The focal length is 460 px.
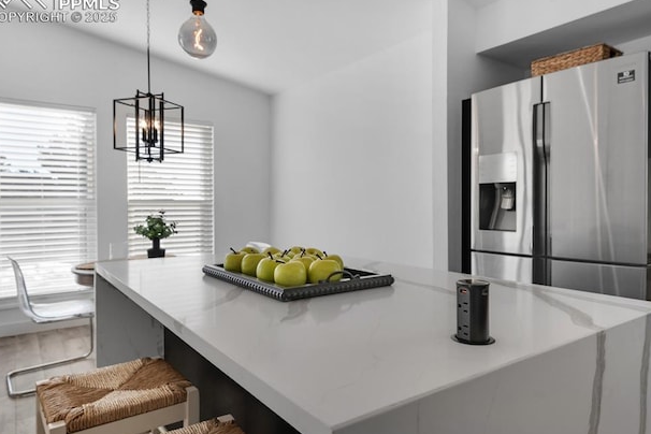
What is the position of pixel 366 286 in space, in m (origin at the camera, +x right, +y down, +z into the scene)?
(0.13, 0.22, 1.45)

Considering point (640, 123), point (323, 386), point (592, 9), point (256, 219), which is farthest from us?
point (256, 219)

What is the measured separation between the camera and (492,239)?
111 inches

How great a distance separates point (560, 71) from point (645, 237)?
973mm

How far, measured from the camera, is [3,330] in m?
4.25

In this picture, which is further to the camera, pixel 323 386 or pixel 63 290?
pixel 63 290

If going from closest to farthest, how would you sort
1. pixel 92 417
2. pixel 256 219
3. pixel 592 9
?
pixel 92 417 → pixel 592 9 → pixel 256 219

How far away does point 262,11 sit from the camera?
3.61m

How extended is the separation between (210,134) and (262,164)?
746mm

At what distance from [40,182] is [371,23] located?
3.41 meters

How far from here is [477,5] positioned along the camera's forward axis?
3212 mm

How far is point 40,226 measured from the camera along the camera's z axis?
4.41m

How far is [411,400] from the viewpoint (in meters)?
0.63

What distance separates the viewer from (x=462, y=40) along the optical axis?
3.18 m

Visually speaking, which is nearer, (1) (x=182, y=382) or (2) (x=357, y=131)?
(1) (x=182, y=382)

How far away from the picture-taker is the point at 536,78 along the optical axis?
102 inches

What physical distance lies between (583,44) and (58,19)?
14.9ft

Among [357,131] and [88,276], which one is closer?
[88,276]

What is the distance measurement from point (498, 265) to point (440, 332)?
200cm

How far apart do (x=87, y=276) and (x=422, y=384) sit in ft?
10.9

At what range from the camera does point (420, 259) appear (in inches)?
145

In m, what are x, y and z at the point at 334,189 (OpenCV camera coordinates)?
(0.09, -0.28, 4.64)

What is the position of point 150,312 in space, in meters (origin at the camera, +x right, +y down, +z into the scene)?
(-0.49, 0.27, 1.29)
